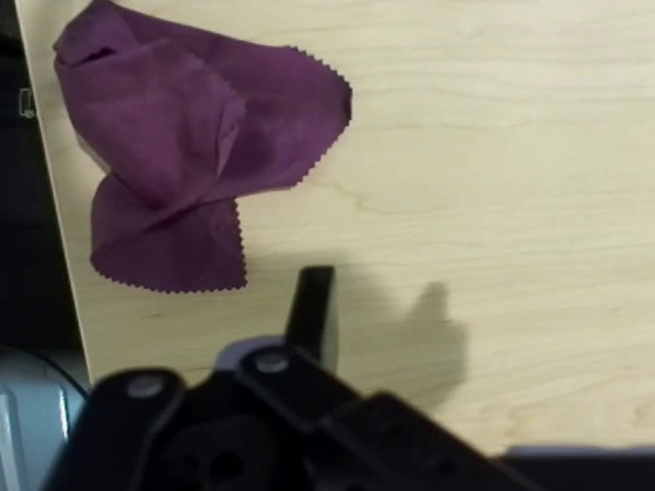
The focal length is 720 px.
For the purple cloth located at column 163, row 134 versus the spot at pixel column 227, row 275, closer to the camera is the purple cloth located at column 163, row 134.
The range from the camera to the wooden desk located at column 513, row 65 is 12.1 in.
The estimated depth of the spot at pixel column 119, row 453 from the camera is 3.8 in.
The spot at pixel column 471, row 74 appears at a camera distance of 12.2 in.
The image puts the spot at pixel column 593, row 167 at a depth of 12.6 in.
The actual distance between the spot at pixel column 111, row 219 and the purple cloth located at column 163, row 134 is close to 1.6 in.
